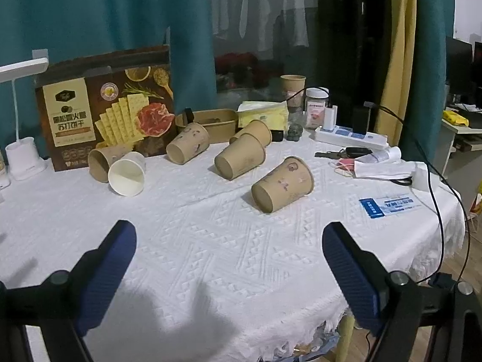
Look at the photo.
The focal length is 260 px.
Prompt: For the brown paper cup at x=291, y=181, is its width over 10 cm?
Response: no

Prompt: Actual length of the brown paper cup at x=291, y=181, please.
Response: 10.1 cm

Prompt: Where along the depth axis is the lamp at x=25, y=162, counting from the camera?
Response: 53.7 cm

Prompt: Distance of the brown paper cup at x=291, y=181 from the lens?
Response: 39.5 cm

